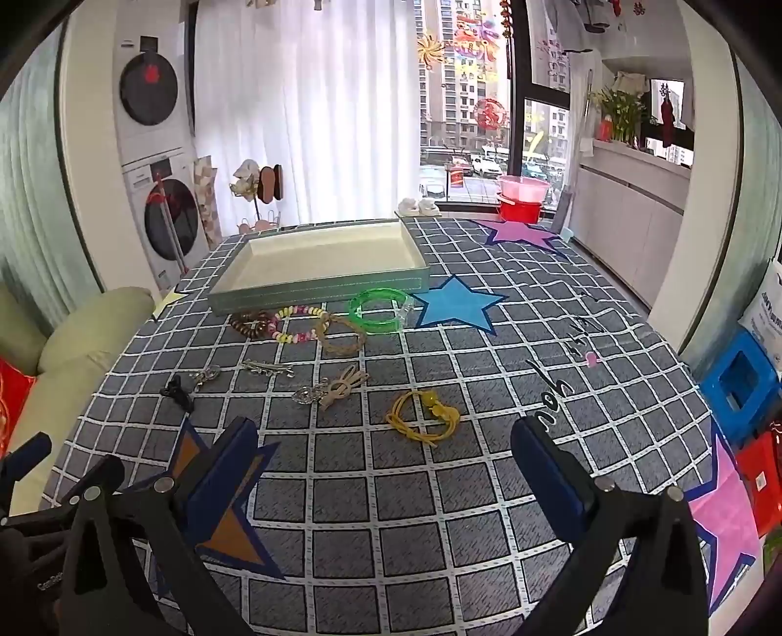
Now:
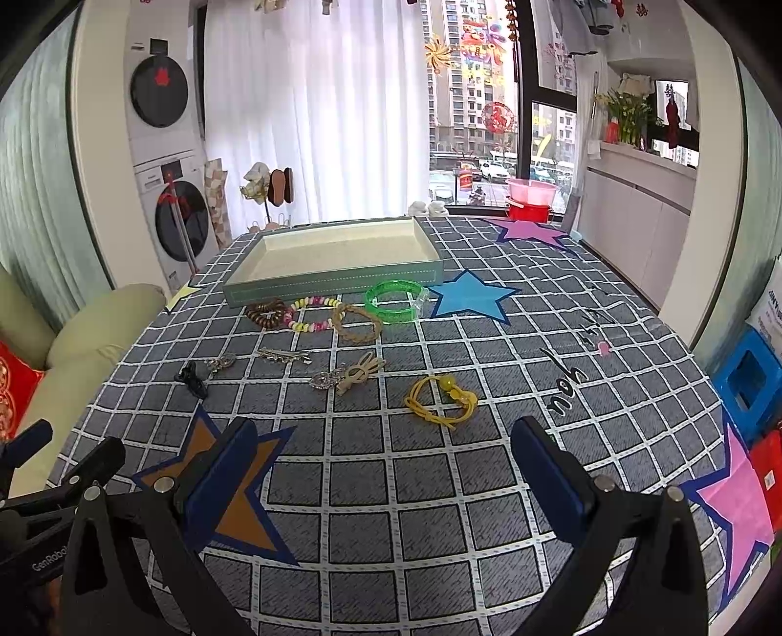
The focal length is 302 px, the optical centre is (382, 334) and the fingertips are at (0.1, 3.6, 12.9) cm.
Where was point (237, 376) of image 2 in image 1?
[222, 390]
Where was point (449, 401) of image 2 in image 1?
[431, 417]
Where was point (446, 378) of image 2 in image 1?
[429, 393]
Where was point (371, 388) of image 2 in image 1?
[353, 403]
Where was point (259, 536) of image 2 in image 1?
[247, 551]
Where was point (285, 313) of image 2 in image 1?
[269, 323]
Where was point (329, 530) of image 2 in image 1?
[313, 545]
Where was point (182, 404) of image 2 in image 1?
[169, 418]
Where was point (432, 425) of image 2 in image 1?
[413, 442]
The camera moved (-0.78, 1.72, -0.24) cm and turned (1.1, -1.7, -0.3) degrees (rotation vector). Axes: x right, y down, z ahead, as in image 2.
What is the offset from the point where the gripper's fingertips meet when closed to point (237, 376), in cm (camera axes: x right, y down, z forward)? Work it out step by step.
In image 1: (222, 390)
Lens distortion: too large to triangulate
Depth by eye ≈ 26.6 cm
Right of the camera ≈ -14.1 cm
Down from the camera ≈ 4.1 cm
Offset = (right, down, depth) − fingertips = (-14.1, 4.1, 26.6) − (0.1, 3.6, 12.9) = (-14.2, 0.5, 13.7) cm
Would closing now pinch that exact spot? no
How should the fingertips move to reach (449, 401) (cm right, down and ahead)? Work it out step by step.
In image 1: (431, 417)
Lens distortion: small
With the camera's turn undone = (431, 417) rotated by (-1.1, 1.7, 0.3) degrees = (440, 424)
Shift in y = 424 − 401 = 23 px
Pixels from centre = 424 − 334 = 90 px
Depth = (focal length × move down − pixels from centre × move ahead) / shift = (302 × 1.72 − 90 × (-0.24)) / 23 = (519.44 − (-21.6)) / 23 = 541.04 / 23 = 23.5 cm
Right of the camera ≈ 5.4 cm
Down from the camera ≈ 5.4 cm
Offset = (right, down, depth) − fingertips = (5.4, 5.4, 23.5) − (0.1, 3.6, 12.9) = (5.3, 1.8, 10.6) cm
Would closing now pinch that exact spot? no
